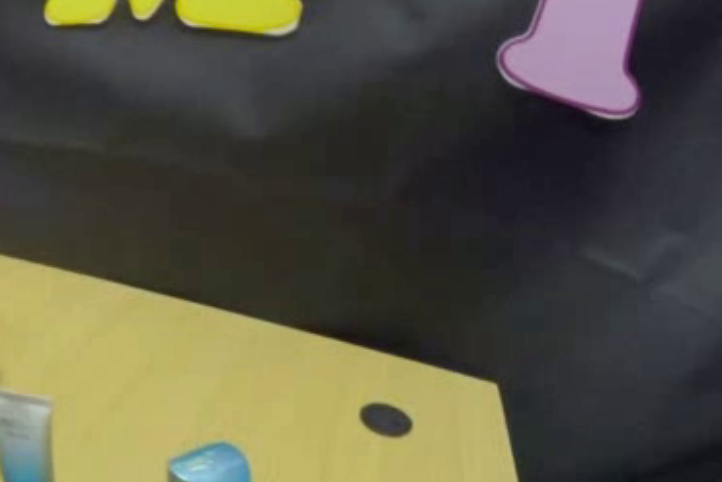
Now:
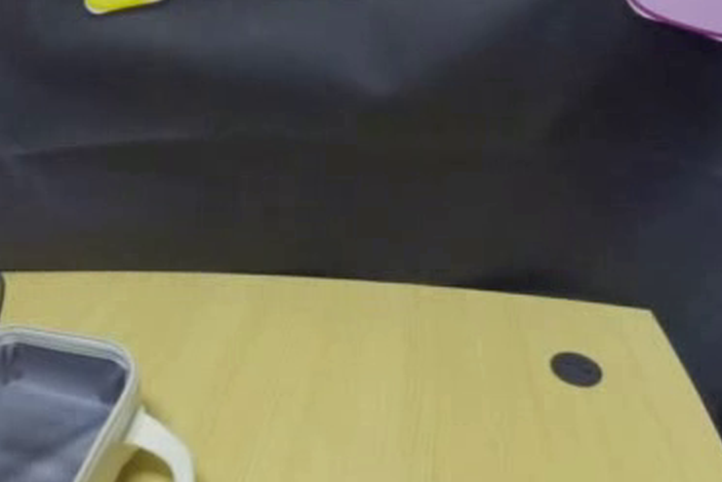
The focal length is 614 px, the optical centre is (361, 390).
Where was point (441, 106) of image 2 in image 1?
[312, 153]
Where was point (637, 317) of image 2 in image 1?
[477, 386]
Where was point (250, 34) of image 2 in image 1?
[161, 65]
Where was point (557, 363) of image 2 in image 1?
[368, 412]
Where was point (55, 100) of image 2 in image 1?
[4, 97]
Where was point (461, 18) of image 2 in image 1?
[337, 73]
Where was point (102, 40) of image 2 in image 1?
[50, 48]
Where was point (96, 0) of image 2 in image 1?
[53, 13]
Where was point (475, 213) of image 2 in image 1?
[330, 259]
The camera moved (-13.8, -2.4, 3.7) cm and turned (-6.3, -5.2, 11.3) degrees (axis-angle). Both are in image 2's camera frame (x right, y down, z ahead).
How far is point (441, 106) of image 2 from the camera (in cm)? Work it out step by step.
In image 1: (312, 153)
Lens distortion: too large to triangulate
Depth ≈ 53.7 cm
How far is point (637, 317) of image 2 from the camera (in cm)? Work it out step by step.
In image 1: (477, 386)
Lens distortion: too large to triangulate
Depth ≈ 70.2 cm
